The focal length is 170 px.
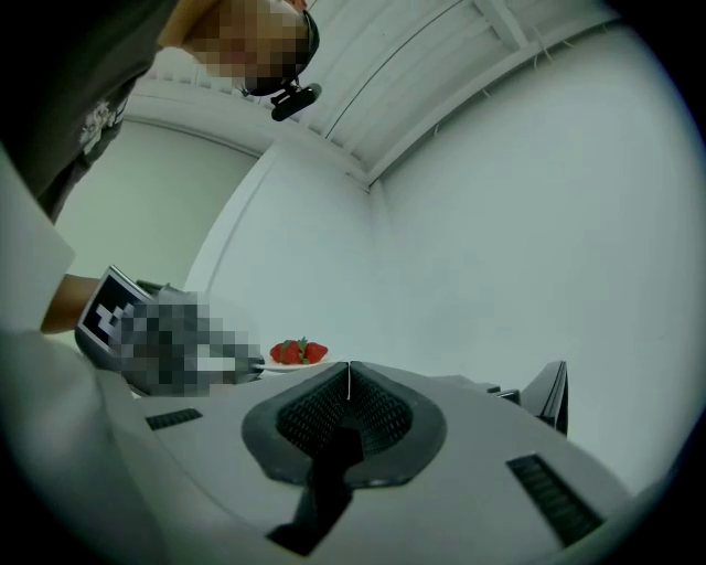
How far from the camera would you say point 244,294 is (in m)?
0.66

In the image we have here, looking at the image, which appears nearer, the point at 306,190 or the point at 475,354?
the point at 475,354

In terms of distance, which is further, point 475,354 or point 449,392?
point 475,354

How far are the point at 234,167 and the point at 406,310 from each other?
168.0 cm

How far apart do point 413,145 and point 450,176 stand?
2.319 feet

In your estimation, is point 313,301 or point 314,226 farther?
point 314,226

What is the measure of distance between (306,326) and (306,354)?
0.57 m

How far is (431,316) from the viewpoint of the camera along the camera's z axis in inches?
32.77

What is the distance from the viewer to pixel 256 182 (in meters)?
0.87

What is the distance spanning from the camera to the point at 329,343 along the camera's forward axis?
803 millimetres

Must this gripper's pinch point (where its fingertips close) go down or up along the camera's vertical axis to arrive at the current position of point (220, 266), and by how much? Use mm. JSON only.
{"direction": "up", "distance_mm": 118}

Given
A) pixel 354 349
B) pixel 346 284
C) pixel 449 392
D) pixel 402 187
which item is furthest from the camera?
pixel 402 187

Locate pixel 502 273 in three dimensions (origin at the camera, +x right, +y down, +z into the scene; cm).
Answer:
(67.0, -3.6, 59.8)

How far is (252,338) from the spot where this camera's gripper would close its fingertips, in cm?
66.9

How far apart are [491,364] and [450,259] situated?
1.810 feet

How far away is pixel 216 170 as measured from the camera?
917 millimetres

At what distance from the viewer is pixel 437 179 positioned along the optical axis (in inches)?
39.88

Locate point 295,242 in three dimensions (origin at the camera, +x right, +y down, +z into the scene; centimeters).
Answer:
(-32.8, -22.2, 90.7)

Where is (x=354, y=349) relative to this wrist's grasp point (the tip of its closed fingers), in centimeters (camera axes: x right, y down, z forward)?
(1.8, 31.8, 76.5)

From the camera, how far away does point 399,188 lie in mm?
1320

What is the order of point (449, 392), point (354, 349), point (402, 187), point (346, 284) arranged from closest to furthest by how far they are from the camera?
1. point (449, 392)
2. point (354, 349)
3. point (346, 284)
4. point (402, 187)

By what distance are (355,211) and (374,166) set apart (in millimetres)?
614

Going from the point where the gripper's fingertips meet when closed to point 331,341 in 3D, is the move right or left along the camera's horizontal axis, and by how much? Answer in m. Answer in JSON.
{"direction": "left", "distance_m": 0.101}

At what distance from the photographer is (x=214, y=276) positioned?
59.7 centimetres

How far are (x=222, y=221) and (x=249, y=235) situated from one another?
161 millimetres

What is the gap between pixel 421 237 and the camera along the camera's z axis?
40.18 inches

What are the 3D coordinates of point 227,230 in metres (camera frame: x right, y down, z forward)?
(-0.612, -0.251, 0.687)
